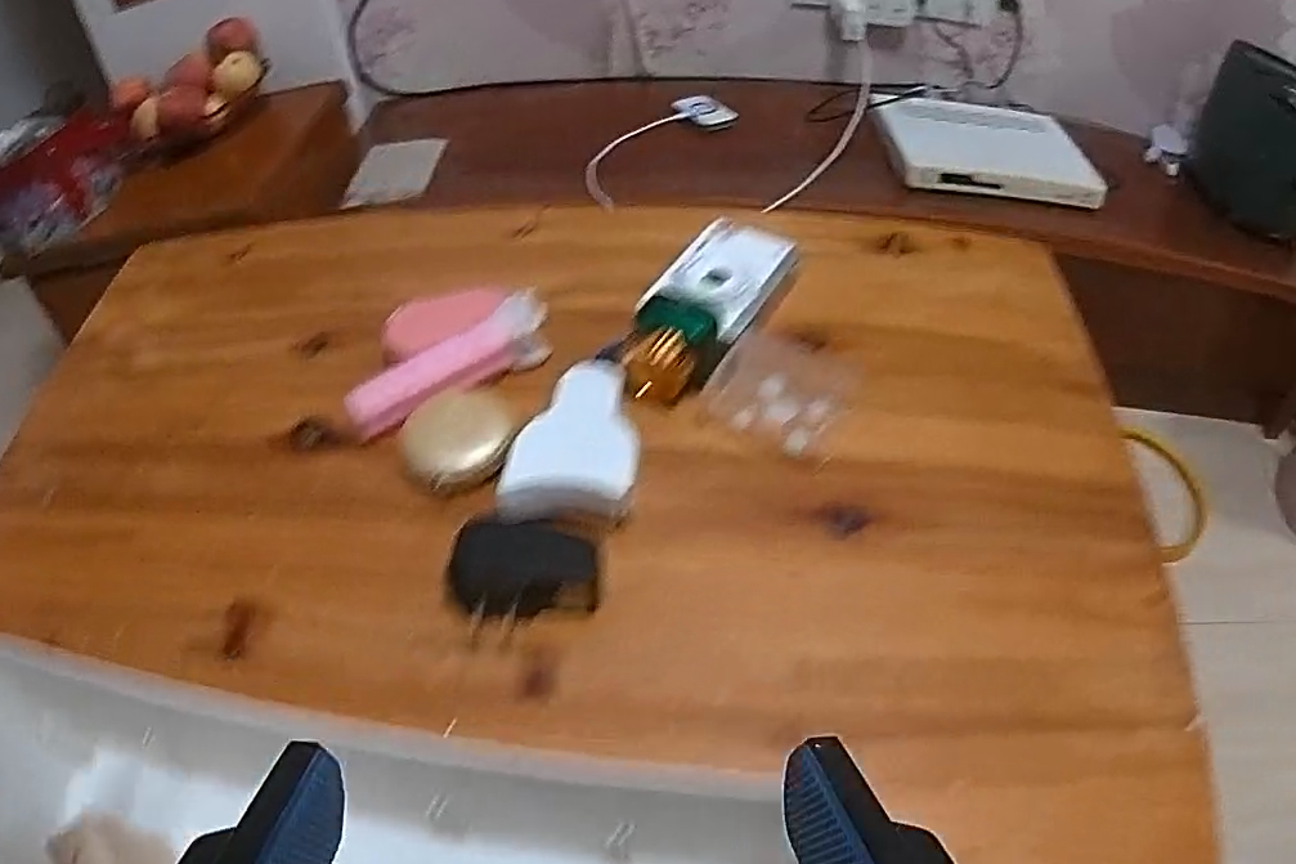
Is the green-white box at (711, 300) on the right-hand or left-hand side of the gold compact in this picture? right
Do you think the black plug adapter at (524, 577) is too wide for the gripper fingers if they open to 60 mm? no
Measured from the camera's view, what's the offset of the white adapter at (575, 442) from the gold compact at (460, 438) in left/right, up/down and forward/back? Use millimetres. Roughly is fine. 52 mm to the right, then 4 mm down, then 15 mm back
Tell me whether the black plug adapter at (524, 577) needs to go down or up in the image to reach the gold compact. up
